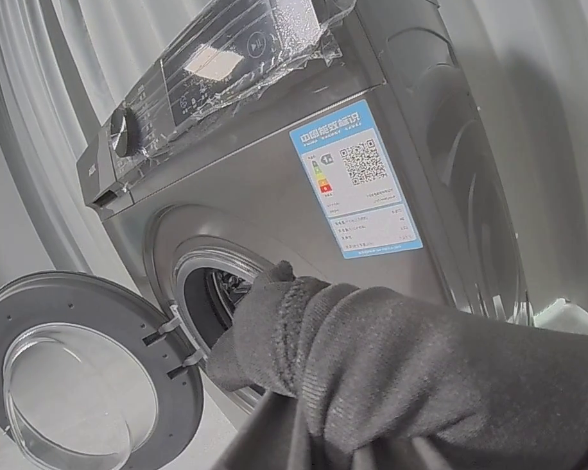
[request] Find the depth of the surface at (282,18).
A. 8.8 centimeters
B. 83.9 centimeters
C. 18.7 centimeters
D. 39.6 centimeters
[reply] C.
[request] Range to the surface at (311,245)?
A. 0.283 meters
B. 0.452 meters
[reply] A.
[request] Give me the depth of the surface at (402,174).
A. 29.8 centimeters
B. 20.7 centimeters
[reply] B.
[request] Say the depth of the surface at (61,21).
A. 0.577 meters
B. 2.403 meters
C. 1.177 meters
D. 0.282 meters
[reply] C.
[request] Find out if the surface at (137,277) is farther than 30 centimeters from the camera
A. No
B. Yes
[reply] B.
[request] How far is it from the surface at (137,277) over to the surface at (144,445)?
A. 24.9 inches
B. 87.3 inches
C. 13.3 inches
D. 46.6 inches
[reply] C.
